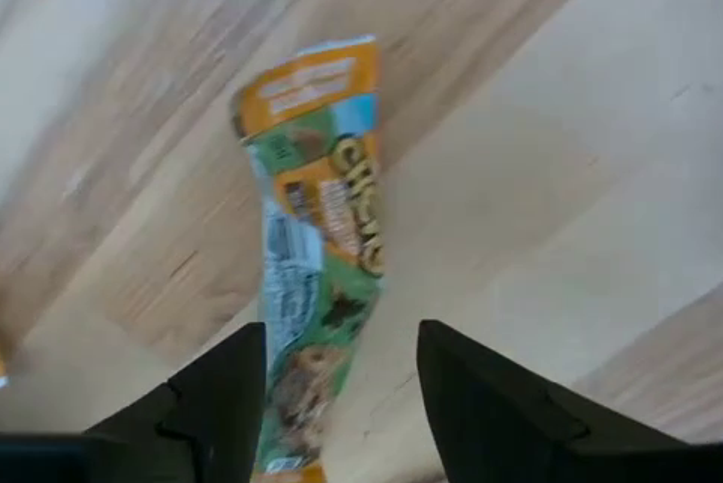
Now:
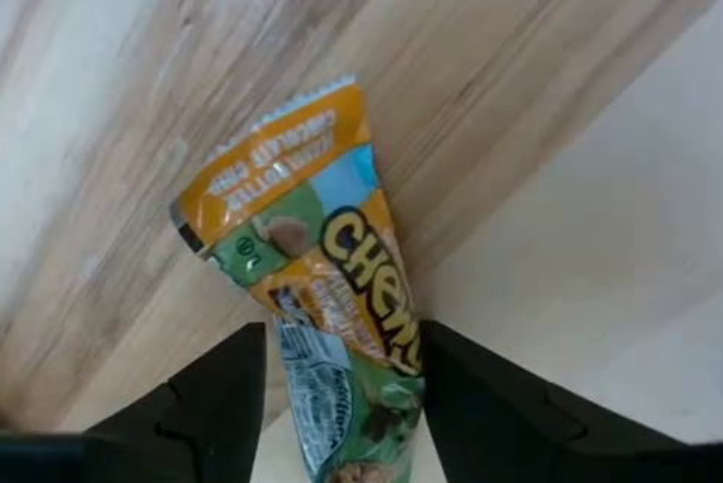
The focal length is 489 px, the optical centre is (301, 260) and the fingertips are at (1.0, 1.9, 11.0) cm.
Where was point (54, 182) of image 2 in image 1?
[54, 97]
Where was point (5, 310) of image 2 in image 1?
out of view
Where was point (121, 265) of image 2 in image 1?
[104, 179]
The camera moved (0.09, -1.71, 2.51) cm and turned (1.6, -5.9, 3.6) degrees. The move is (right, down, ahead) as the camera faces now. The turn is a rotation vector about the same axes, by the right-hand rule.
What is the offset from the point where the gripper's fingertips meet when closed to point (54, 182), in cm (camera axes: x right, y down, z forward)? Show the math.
Same point in image 1: (54, 97)
Lens distortion: small
Corrected for the turn = (54, 97) rotated by (-1.6, 5.9, -3.6) degrees = (107, 132)
Shift in x = 107 - 54 = 53 px
Pixels from centre = 107 - 301 = -194 px
Depth = (focal length * move right - pixels from centre * move ahead) / shift = (489 * 0.09 - (-194) * 2.51) / 53 = (44.01 - (-486.94)) / 53 = 530.95 / 53 = 10.0 cm
Right of the camera = (x - centre x) * depth / focal length = (54 - 301) * 10.0 / 489 = -5.1 cm
Down from the camera = (y - centre y) * depth / focal length = (182 - 260) * 10.0 / 489 = -1.6 cm
From the fingertips = (right, down, depth) - fingertips = (-5.1, -1.6, 10.0) - (1.0, 1.9, 11.0) = (-6.1, -3.5, -1.0) cm
Between the fingers? no
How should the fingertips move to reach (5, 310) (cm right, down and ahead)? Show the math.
Same point in image 1: out of view, so can't triangulate
Depth ≈ 11.9 cm
Right of the camera = (x - centre x) * depth / focal length = (5 - 301) * 11.9 / 489 = -7.2 cm
Down from the camera = (y - centre y) * depth / focal length = (310 - 260) * 11.9 / 489 = 1.2 cm
From the fingertips = (right, down, depth) - fingertips = (-7.2, 1.2, 11.9) - (1.0, 1.9, 11.0) = (-8.2, -0.7, 0.9) cm
Between the fingers? no
